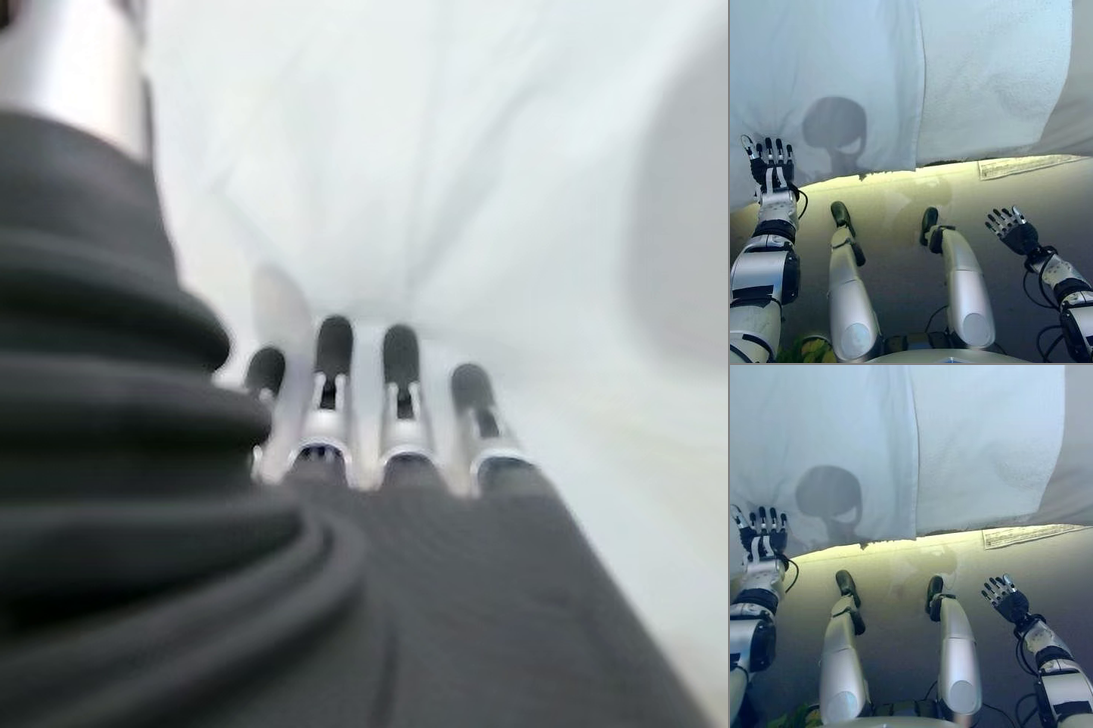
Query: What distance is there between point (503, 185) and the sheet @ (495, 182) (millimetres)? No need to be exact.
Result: 2
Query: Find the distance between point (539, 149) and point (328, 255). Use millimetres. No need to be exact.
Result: 64
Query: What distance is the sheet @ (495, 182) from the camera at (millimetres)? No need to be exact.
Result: 129
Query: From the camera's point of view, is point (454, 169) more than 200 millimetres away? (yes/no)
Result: No.
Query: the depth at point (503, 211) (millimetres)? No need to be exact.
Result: 130
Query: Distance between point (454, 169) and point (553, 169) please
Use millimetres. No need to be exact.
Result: 26
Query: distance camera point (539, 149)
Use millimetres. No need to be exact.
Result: 127
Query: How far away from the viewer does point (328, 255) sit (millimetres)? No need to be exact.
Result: 139
